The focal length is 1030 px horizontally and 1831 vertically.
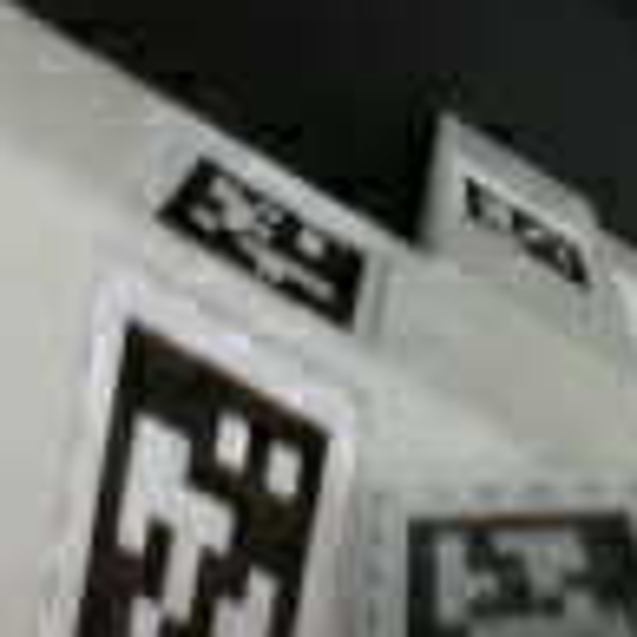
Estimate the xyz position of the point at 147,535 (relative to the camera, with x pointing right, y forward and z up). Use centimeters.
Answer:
(-1.6, 10.2, -1.2)

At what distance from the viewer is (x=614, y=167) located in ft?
0.62

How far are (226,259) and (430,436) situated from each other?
0.84 inches

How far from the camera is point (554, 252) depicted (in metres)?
0.14

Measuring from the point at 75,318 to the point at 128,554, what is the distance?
0.044 feet

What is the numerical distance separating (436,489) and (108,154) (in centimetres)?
3.7

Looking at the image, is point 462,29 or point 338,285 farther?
point 462,29

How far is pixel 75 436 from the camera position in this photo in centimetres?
10.2

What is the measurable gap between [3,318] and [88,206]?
0.034 ft

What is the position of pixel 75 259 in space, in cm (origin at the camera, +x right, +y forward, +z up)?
(-2.2, 10.0, 0.3)

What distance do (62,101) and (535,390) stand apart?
0.05 m

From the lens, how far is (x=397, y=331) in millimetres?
104

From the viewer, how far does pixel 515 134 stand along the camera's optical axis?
0.628 feet

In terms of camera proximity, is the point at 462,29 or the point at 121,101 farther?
the point at 462,29

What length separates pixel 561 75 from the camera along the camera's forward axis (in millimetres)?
189

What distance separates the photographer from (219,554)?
0.10 meters

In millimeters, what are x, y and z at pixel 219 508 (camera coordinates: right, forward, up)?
(-9, 101, -10)

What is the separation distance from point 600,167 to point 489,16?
0.087 feet

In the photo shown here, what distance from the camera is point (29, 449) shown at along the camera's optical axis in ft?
0.34

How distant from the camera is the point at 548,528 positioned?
83 millimetres

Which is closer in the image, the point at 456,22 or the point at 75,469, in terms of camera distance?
the point at 75,469
